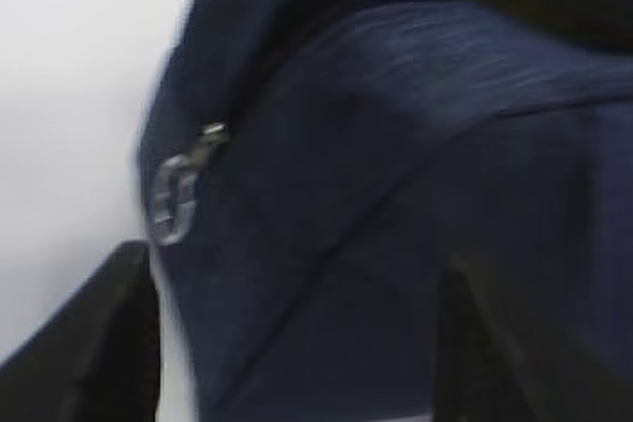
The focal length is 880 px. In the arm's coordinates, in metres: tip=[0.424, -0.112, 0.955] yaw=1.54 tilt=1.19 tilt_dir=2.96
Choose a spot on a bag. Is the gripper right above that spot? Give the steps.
Bag: at (480, 146)
Going straight down, the gripper lands: below the picture
Gap right in the picture ~ 0.064 m
Gap up in the picture ~ 0.074 m
Picture right, in the arm's axes = (cos(yaw), sin(yaw)) = (cos(1.54), sin(1.54)) = (0.031, 1.000)
Picture up, in the arm's axes = (-sin(yaw), cos(yaw)) = (-1.000, 0.031)
Move = gap right * picture right + gap up * picture up = 0.064 * (0.031, 1.000) + 0.074 * (-1.000, 0.031) = (-0.072, 0.066) m
Target = tip + move = (0.424, -0.112) + (-0.072, 0.066) = (0.352, -0.046) m
Length of the move = sqrt((-0.072)**2 + 0.066**2) = 0.098 m
Lined up (within 0.02 m)? 0.098 >= 0.02, so no
